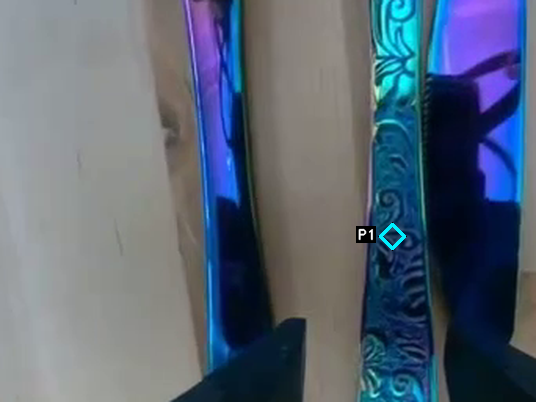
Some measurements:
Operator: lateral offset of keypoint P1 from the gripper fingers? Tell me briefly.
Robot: From here, 0.003 m right.
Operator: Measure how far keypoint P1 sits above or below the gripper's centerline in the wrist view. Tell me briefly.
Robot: Just 0.023 m up.
